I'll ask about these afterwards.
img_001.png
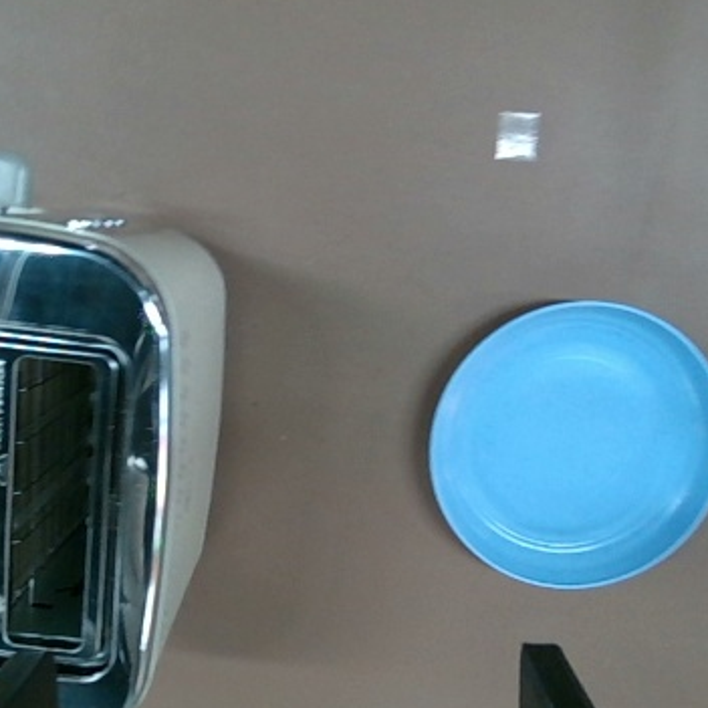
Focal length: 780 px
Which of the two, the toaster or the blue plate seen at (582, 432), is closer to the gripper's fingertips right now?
The toaster
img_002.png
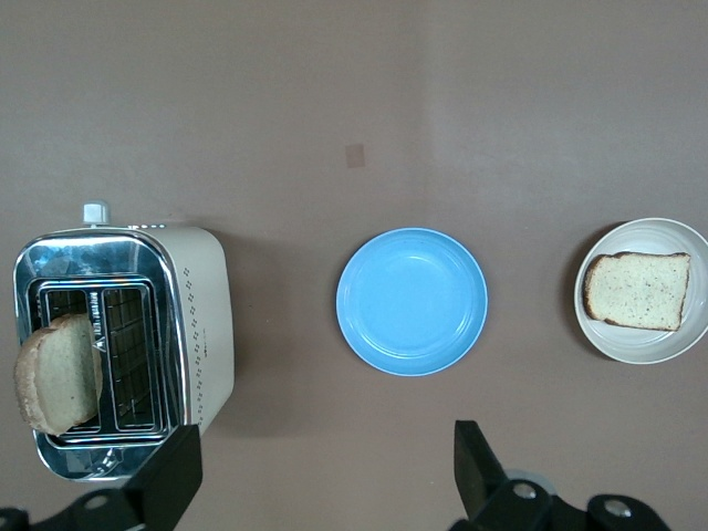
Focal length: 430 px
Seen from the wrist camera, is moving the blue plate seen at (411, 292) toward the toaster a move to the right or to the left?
Left
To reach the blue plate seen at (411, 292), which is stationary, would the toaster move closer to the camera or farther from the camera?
Farther
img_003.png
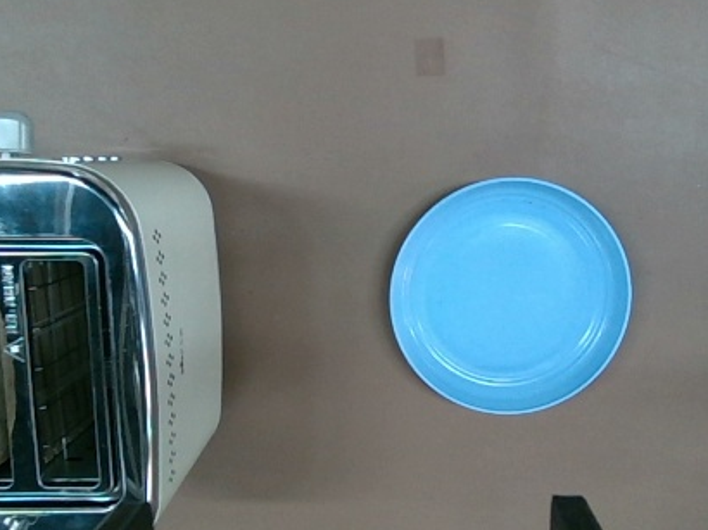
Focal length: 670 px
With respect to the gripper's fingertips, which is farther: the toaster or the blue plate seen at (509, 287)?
The blue plate
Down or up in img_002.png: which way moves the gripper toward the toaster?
Up
